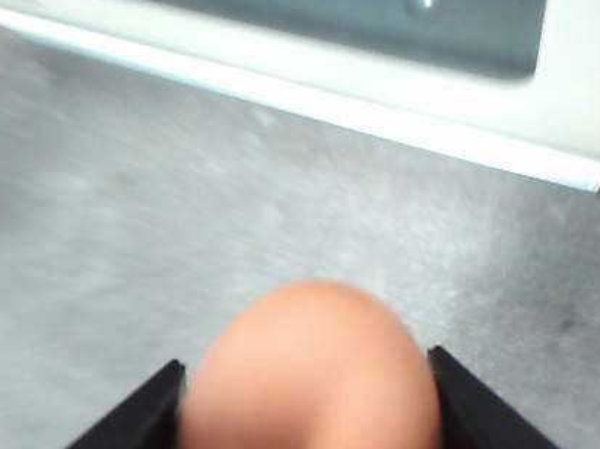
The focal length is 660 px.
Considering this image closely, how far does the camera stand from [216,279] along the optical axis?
0.274 meters

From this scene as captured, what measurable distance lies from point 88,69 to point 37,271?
4.01 inches

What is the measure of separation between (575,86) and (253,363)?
127 millimetres

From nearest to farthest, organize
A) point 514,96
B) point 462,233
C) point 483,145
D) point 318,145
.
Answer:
point 514,96
point 483,145
point 462,233
point 318,145

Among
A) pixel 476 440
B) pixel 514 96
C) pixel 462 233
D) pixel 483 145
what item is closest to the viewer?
pixel 476 440

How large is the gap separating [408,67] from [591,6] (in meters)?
0.068

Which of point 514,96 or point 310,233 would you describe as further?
point 310,233

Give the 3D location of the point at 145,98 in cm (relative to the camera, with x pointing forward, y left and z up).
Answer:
(30.9, 7.3, 5.9)

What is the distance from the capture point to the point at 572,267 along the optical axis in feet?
0.785

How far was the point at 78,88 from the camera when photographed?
0.320 metres

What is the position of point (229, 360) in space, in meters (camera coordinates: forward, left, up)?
(0.100, 0.011, -0.021)

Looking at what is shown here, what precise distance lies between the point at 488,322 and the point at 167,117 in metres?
0.167

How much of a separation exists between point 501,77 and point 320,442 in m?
0.133

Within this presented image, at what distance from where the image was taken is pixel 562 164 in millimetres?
219

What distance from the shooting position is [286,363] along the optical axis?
0.314ft

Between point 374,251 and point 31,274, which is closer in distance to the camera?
point 374,251

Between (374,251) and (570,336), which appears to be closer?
(570,336)

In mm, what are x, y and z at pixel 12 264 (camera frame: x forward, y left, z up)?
(300, 130, -18)

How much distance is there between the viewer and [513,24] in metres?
0.167

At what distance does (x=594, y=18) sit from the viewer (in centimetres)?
14.7

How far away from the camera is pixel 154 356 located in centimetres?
27.1

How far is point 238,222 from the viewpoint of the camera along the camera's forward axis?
279mm
